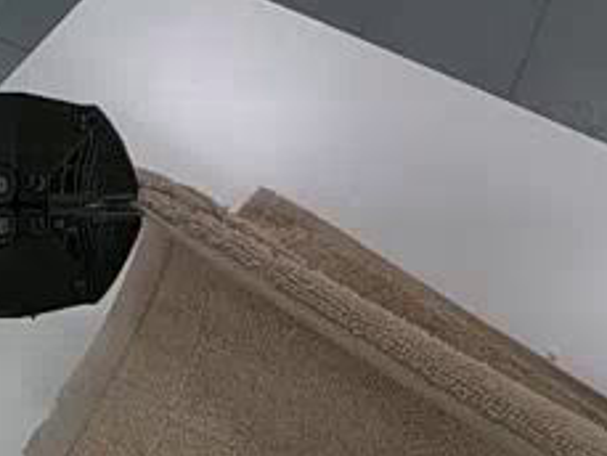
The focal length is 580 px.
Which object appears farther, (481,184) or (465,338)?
(481,184)

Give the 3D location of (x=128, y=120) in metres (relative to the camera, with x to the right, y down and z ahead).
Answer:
(-0.098, -0.060, 0.323)

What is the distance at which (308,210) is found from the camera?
0.304 metres

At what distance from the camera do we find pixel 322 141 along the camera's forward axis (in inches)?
12.78

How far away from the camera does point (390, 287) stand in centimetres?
28.6

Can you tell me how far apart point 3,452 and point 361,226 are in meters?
0.194

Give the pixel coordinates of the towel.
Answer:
[298, 393]

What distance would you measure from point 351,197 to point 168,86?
126 mm

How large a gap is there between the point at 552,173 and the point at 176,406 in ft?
0.780

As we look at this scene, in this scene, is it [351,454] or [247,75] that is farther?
[247,75]

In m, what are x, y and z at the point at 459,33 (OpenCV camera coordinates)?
(0.402, -0.502, 1.438)

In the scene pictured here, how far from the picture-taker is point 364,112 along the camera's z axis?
334 mm

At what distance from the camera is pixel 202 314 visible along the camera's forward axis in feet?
0.894

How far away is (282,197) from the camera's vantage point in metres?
0.305

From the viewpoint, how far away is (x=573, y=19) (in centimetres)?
147.4

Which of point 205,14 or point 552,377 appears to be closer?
point 552,377

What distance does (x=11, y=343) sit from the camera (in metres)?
0.274
